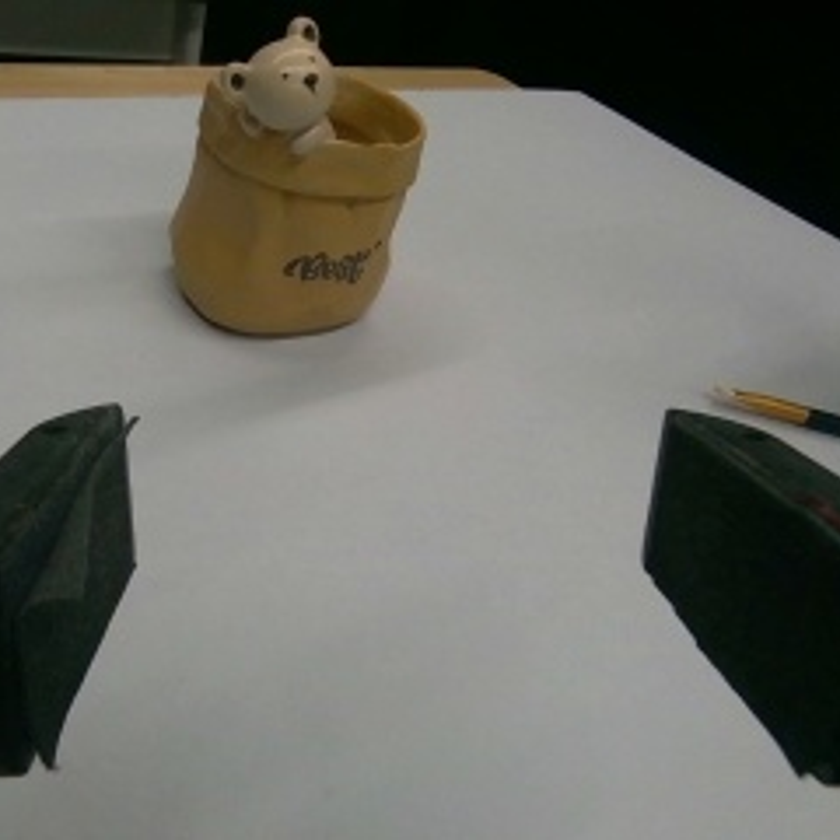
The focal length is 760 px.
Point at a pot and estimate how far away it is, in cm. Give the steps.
Location: (299, 211)
Opposite edges: (260, 335), (328, 63)
Size in pixels = sqrt((328 - 260)^2 + (335 - 63)^2) = 280 px
True size ≈ 9.6 cm
Depth = focal length * true size / size in pixels = 760 * 9.6 / 280 = 26.1 cm
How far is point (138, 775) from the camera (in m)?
0.160
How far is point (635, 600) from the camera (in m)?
0.233
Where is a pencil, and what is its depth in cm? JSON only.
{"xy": [803, 418], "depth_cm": 32.8}
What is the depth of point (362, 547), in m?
0.223
